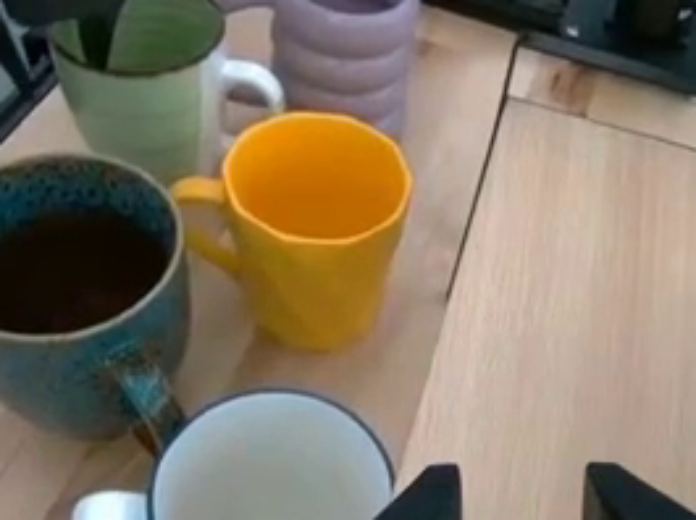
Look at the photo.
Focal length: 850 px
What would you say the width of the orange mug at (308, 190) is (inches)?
4.0in
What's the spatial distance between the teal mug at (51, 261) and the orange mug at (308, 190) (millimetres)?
About 128mm apart.
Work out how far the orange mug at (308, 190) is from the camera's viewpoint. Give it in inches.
Its depth is about 17.3in.
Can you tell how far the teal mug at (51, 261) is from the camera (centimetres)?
Somewhere near 38.7cm.
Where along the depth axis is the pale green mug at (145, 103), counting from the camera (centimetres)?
It's about 42.5cm away.
